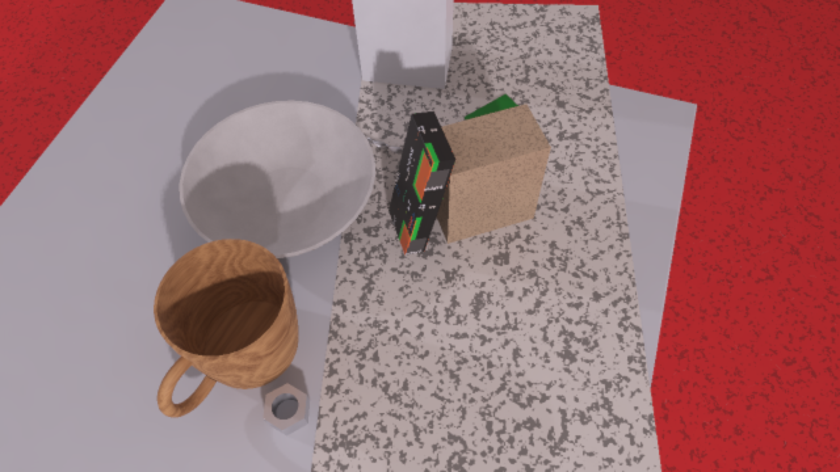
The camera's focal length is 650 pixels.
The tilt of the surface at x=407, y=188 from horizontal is 78°.
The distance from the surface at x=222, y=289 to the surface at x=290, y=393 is 11cm.
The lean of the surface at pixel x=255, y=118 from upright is 31°.
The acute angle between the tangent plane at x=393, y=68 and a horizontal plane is 90°.
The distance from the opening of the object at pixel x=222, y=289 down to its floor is 9cm.
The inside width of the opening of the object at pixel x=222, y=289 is 9cm.
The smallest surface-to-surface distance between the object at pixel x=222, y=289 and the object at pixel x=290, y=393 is 1cm.
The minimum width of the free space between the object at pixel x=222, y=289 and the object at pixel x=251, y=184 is 1cm.
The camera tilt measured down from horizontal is 59°.
